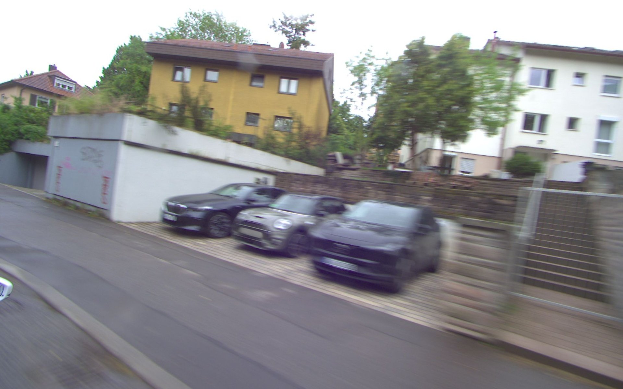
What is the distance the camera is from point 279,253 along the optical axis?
7.58 meters

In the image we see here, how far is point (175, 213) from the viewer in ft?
26.9

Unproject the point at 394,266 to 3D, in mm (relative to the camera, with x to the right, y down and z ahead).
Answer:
(1329, 994, 5241)

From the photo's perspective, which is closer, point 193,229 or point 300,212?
point 193,229

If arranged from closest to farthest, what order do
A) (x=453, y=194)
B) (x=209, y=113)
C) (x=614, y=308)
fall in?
(x=614, y=308)
(x=453, y=194)
(x=209, y=113)

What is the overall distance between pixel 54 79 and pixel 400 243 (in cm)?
4496

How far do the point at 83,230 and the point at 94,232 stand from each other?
0.42 meters

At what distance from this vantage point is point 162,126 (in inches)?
383

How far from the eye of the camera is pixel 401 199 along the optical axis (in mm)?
10665

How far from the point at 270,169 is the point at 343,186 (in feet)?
12.1

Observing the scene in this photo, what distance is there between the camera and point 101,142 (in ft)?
32.0

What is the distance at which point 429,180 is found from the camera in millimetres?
10290

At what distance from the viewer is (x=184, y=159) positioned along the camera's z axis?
1032 cm

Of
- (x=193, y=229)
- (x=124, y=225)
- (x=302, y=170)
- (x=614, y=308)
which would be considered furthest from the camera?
(x=302, y=170)

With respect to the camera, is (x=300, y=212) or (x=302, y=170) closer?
(x=300, y=212)

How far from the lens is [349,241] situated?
5.40 meters

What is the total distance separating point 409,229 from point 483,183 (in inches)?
345

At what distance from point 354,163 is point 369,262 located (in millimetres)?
14483

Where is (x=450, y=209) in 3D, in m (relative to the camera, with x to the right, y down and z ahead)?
(4.21, 0.18, 9.76)

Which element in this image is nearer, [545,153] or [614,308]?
[614,308]

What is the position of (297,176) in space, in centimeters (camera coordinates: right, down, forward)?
(-65, -108, 1324)

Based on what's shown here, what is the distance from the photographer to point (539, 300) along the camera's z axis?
5111 mm

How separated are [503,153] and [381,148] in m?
8.15
